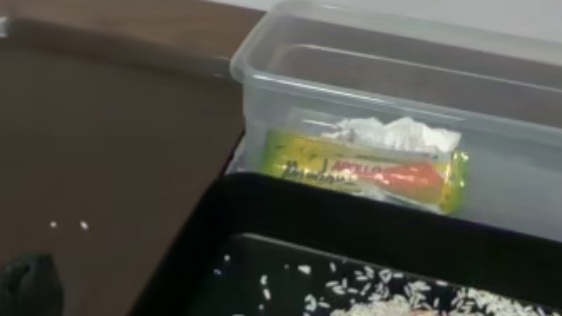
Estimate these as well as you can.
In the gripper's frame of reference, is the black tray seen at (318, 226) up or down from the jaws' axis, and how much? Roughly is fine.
13 cm down.
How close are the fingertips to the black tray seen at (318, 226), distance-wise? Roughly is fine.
23 cm.
